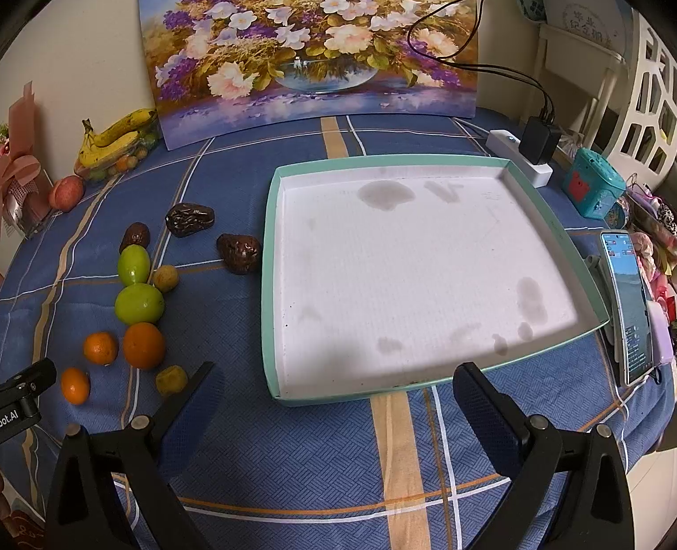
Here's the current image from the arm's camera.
1. Compare the depth of the spot at (202,227) and the teal-rimmed white tray located at (270,266); which is closer to the camera?
The teal-rimmed white tray located at (270,266)
2. Which of the spot at (296,411) and the spot at (318,58) is at the front, depth-wise?
The spot at (296,411)
3. Which one is closer to the lens, the spot at (172,140) or the spot at (541,234), in this image?
The spot at (541,234)
4. Give me the direct distance from the spot at (172,140) to the teal-rimmed white tray located at (270,266).
Around 15.5 inches
5. How much distance lies between the spot at (202,227) and the spot at (541,234), point to point?
Around 14.4 inches
6. I want to know how far the spot at (217,243) is from the spot at (222,314).
Around 2.7 inches
